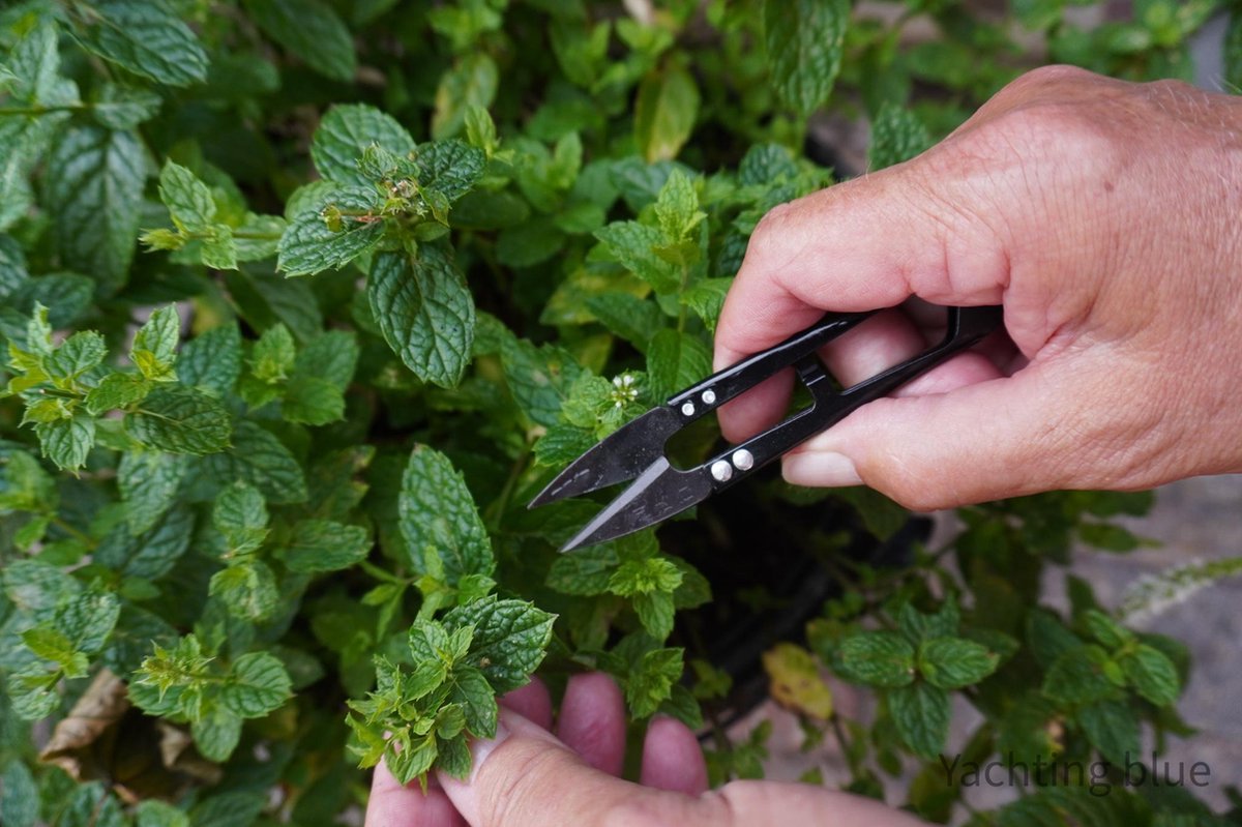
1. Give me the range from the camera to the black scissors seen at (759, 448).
Roughly 242 millimeters
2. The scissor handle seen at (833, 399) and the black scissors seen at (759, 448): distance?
Roughly 19 millimeters
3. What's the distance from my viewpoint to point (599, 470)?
Roughly 237 millimeters
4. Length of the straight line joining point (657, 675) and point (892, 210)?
Roughly 104 millimeters
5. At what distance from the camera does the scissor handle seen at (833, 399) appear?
Roughly 245 millimeters
